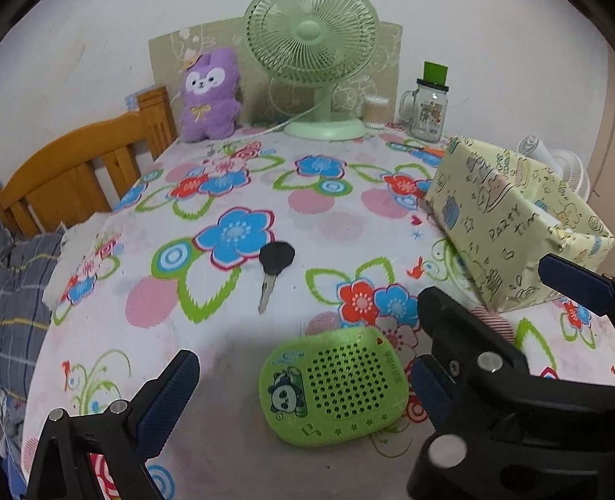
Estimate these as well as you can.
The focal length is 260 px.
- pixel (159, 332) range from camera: 0.169m
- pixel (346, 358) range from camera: 0.150m
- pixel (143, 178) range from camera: 0.377m
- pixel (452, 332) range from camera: 0.066m
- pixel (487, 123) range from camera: 0.582m
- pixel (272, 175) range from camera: 0.344m
